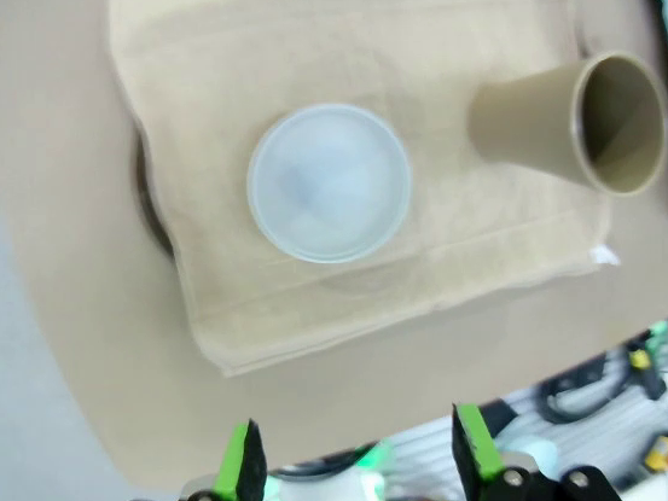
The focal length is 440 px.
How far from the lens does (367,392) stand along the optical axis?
1.411 feet

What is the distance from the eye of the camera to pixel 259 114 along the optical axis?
0.33m

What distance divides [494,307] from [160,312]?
13.10 inches

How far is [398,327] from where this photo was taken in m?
0.42

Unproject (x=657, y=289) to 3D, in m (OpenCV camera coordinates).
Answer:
(0.479, 0.051, 0.523)

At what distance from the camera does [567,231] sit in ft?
1.37

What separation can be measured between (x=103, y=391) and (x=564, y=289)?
0.51m

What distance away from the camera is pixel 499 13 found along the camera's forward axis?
1.151ft

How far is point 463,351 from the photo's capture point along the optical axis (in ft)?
1.47

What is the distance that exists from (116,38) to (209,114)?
0.10 m

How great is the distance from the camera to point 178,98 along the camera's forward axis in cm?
31.0

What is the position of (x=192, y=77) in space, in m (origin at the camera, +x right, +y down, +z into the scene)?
(-0.108, -0.134, 0.308)

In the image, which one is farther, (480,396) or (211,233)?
(480,396)

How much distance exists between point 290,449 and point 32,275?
30.5 centimetres

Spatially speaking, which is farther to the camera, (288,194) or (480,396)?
(480,396)

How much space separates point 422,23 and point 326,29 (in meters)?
0.09

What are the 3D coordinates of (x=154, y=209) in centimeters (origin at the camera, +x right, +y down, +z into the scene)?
(-14.4, -3.4, 33.0)

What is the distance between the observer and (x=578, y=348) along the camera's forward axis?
50.0 centimetres

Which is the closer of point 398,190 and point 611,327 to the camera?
point 398,190

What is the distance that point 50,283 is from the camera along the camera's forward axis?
0.32 metres

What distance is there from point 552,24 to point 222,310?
16.52 inches
